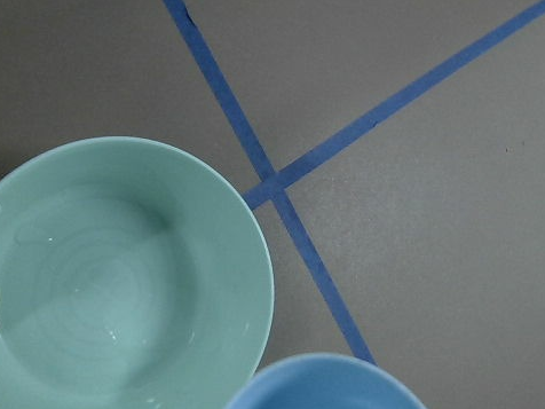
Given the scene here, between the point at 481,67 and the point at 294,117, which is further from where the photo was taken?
the point at 481,67

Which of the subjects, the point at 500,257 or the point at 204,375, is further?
the point at 500,257

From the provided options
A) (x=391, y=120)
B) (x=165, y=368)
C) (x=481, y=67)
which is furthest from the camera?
(x=481, y=67)

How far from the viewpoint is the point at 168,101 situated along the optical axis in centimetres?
24.2

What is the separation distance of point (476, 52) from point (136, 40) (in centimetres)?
23.1

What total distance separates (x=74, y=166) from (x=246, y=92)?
0.099m

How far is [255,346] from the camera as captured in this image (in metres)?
0.212

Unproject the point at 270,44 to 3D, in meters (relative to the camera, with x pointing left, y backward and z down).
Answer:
(0.001, -0.272, -0.082)

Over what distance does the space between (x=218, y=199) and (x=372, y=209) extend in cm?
11.9

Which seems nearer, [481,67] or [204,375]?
[204,375]

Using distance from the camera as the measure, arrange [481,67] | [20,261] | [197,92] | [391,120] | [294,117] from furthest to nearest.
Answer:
[481,67] → [391,120] → [294,117] → [197,92] → [20,261]

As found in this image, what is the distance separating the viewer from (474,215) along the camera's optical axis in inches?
13.68

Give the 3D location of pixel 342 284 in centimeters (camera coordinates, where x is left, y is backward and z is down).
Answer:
(-3.9, -28.9, 4.4)

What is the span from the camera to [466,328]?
0.339m

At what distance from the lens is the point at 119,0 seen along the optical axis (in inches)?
9.17

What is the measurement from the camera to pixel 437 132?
33.3 cm

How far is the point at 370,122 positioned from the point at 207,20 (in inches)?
4.26

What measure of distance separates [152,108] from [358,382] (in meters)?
0.146

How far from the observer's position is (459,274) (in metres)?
0.337

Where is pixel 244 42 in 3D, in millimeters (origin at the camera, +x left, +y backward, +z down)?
(14, -264, -80)

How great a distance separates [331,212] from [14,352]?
16.5cm

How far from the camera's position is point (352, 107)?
29.8cm

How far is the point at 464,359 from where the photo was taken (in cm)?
33.6
